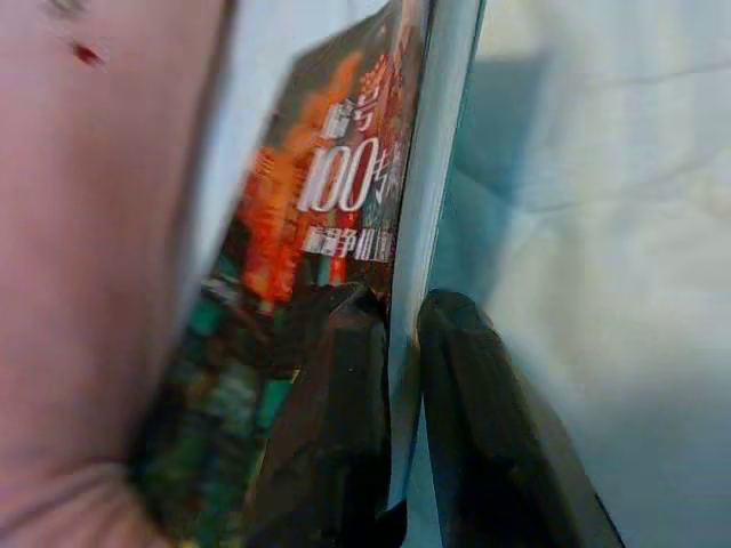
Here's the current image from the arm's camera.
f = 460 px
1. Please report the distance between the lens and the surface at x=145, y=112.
21.5 cm
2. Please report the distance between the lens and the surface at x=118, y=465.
17.6 cm
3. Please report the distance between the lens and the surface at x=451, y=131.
10.4 cm
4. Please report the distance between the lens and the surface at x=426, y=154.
10.3 cm
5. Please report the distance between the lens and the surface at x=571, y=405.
11.1 cm
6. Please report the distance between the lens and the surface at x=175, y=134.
22.8 cm
